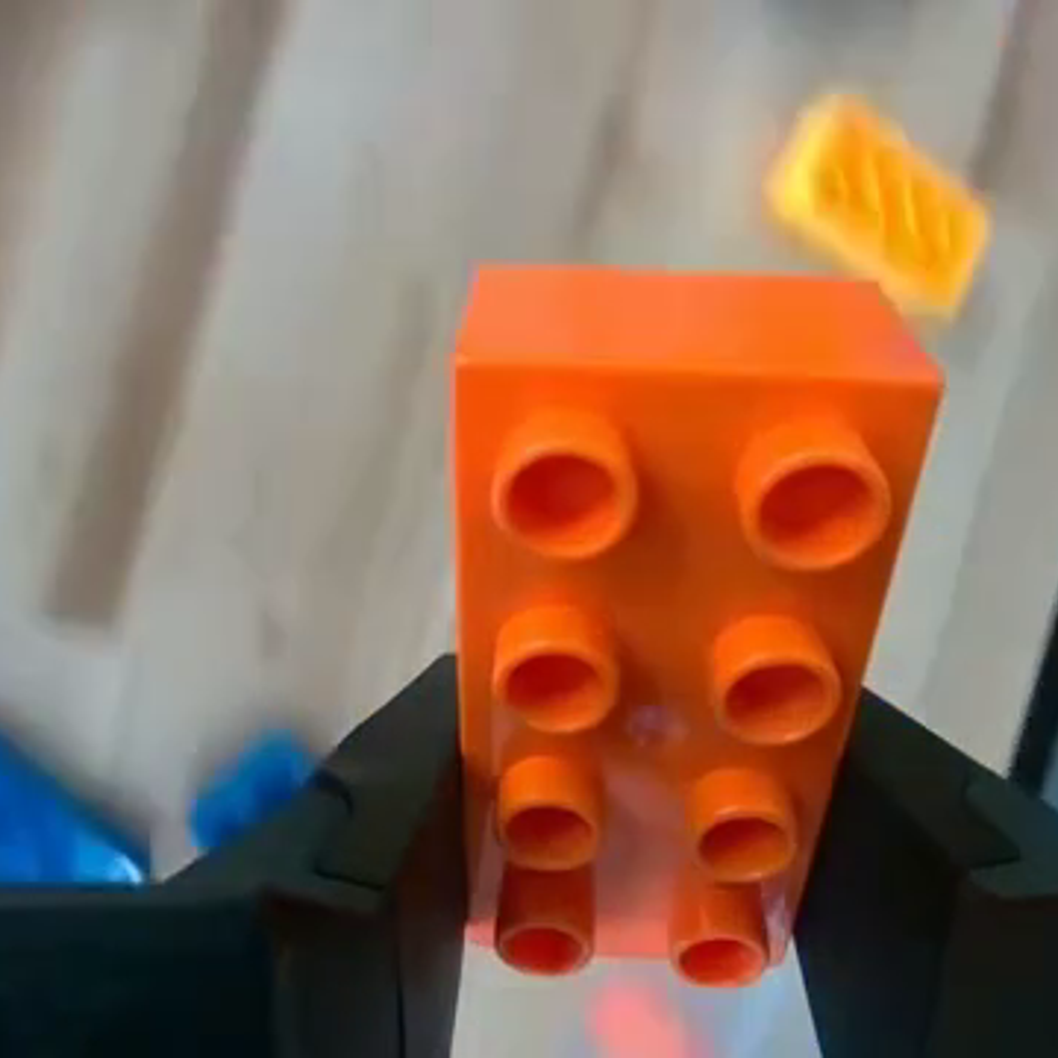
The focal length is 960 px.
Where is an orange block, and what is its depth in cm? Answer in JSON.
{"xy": [697, 409], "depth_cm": 6.4}
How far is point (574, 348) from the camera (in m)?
0.064
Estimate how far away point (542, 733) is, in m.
0.077
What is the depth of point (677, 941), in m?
0.089
